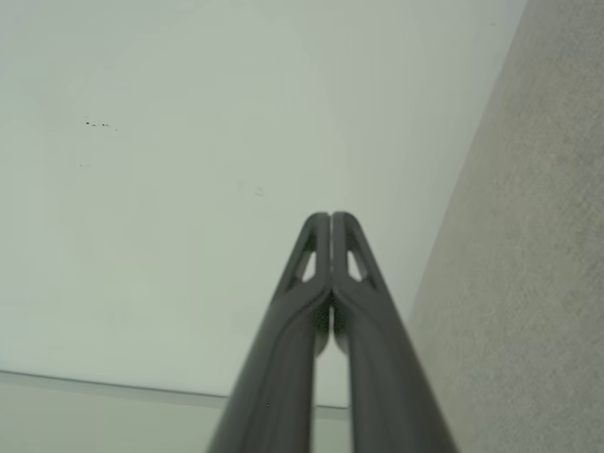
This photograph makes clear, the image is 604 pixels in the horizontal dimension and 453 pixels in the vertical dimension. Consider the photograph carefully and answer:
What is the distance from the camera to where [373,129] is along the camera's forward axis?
62.1 centimetres

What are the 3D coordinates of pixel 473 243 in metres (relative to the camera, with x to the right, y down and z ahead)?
(0.145, 0.015, 0.360)

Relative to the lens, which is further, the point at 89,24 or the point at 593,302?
the point at 89,24

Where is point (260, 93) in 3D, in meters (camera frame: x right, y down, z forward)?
(-0.058, -0.188, 0.607)

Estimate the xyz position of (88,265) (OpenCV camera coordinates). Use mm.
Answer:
(-380, 69, 799)

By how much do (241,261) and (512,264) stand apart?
1.802 ft

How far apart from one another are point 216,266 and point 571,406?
630 mm

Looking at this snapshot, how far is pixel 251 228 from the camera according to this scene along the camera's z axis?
2.423 ft

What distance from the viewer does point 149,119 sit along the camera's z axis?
647 millimetres

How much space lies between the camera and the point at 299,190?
69.8cm

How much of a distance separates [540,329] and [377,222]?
485 mm

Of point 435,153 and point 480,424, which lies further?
point 435,153

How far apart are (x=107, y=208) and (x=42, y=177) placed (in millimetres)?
110

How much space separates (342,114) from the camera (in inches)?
24.10

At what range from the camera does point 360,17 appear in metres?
0.527

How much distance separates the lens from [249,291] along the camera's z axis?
32.07 inches

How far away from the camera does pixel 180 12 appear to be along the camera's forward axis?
55.2 centimetres

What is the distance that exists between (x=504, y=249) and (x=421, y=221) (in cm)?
42.4

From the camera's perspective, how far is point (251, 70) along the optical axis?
1.929 feet

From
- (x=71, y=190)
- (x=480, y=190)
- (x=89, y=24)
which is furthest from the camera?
(x=71, y=190)

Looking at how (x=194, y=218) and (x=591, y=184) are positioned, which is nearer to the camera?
(x=591, y=184)

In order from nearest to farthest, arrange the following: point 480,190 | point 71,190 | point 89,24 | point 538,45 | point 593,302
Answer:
point 593,302, point 538,45, point 480,190, point 89,24, point 71,190

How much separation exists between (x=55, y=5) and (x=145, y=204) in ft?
0.993
